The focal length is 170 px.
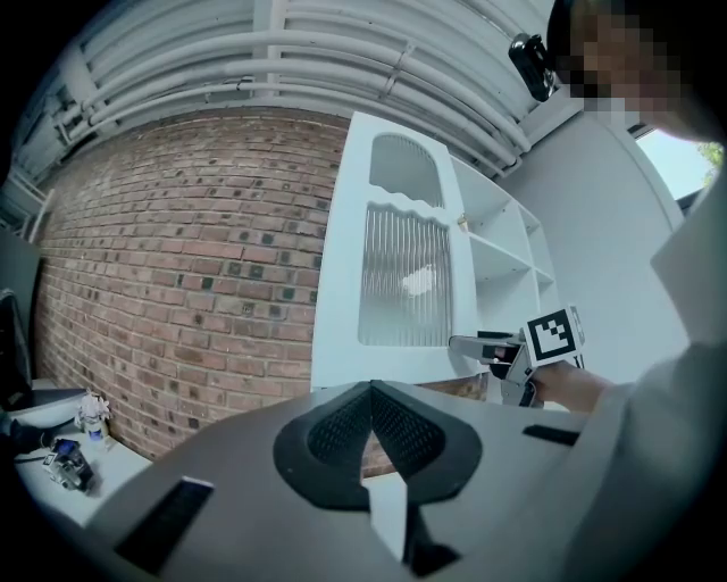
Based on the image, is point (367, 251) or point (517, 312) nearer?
point (367, 251)

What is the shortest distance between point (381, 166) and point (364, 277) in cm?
25.5

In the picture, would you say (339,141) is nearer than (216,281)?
No

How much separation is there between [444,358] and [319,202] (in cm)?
63.6

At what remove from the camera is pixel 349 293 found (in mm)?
240

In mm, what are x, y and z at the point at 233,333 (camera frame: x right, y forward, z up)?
(-393, 432, -128)

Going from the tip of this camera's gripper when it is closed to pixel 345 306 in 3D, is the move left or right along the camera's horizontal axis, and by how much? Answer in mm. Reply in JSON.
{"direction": "left", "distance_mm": 34}

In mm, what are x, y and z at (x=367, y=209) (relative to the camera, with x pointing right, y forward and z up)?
(4, 279, 140)

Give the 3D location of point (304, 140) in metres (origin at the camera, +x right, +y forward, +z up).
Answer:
(-0.288, 0.643, 0.726)

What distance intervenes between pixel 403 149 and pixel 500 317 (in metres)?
0.675

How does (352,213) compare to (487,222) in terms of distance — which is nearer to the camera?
(352,213)

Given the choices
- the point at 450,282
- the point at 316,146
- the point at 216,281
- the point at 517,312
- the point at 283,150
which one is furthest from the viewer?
the point at 316,146

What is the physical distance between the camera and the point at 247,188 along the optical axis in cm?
52.1

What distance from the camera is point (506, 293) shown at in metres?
0.560

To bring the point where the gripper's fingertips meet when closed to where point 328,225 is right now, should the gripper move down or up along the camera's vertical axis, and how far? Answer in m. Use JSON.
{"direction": "up", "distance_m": 0.156}

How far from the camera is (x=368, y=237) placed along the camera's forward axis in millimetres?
274

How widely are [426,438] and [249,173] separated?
86.9 centimetres

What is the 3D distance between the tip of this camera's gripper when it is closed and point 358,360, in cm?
12.5

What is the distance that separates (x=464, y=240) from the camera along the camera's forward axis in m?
0.332

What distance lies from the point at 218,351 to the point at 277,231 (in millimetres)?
429

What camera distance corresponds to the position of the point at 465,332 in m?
0.287

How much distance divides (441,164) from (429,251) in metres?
0.285

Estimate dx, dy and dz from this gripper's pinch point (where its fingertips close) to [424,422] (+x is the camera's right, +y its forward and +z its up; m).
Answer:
(0.017, -0.050, -0.002)

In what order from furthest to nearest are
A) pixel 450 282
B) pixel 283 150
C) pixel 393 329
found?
pixel 283 150
pixel 450 282
pixel 393 329

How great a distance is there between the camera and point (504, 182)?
105.4cm

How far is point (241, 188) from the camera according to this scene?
20.24 inches

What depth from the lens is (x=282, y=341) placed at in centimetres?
47.4
